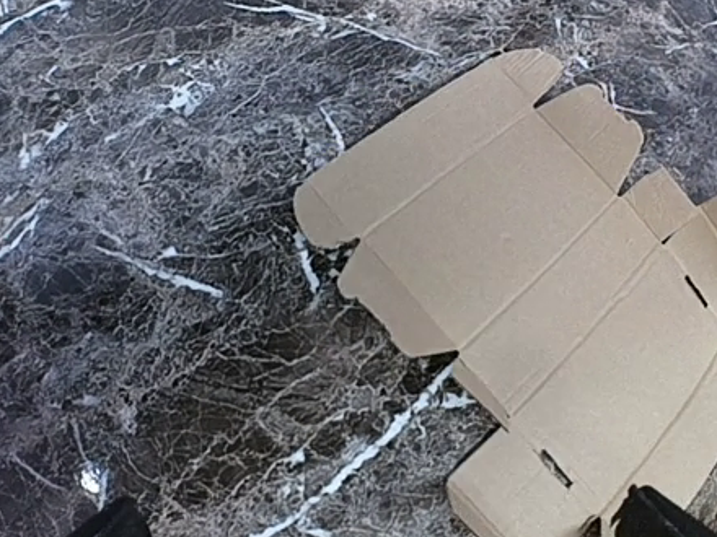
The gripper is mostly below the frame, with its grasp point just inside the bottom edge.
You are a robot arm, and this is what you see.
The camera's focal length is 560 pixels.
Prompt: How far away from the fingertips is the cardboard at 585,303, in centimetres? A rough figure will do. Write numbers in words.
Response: twenty-nine centimetres

